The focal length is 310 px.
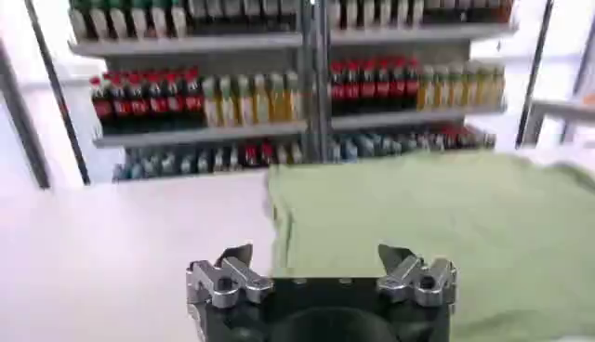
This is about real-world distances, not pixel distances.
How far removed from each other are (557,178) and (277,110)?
100.0 cm

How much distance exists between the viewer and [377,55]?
1.58 meters

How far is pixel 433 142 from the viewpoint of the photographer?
1502 millimetres

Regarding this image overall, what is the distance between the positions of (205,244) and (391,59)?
130.4 centimetres

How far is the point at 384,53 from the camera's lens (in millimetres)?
1590

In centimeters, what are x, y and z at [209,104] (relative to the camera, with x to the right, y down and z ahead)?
(-36.8, -29.3, 127.3)

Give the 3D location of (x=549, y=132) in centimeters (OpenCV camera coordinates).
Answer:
(190.2, -32.2, 229.9)

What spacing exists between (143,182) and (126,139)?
74.8cm

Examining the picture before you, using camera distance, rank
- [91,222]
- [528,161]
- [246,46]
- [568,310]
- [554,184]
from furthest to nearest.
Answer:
[246,46] → [528,161] → [554,184] → [91,222] → [568,310]

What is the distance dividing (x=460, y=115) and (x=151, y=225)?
144.5 cm

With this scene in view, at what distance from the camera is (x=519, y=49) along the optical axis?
202.3cm

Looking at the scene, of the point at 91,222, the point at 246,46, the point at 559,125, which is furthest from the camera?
the point at 559,125

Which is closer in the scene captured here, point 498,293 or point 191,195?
point 498,293

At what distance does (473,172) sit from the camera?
2.011ft

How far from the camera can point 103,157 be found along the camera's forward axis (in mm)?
1715

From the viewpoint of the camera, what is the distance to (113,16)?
1.13m

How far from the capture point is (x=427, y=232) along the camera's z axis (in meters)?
0.42

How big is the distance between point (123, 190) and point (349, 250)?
45.5cm

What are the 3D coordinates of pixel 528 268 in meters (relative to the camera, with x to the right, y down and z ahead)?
(0.266, 0.107, 0.351)

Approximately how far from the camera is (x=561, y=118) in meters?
1.20

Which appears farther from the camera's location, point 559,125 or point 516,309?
point 559,125

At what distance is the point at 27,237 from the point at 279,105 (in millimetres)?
1015

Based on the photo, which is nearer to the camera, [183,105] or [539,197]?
[539,197]
